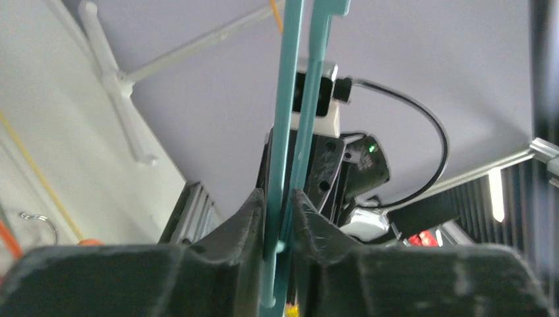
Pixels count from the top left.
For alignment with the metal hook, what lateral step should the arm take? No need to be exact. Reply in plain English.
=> It's 30 cm left.
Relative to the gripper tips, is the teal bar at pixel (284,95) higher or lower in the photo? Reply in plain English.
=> In the photo, the teal bar at pixel (284,95) appears higher than the gripper tips.
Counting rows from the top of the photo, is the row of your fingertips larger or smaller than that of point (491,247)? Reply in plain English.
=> The row number is smaller for the fingertips.
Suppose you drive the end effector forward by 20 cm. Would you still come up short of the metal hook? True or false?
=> false
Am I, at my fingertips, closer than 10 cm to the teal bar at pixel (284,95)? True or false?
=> true
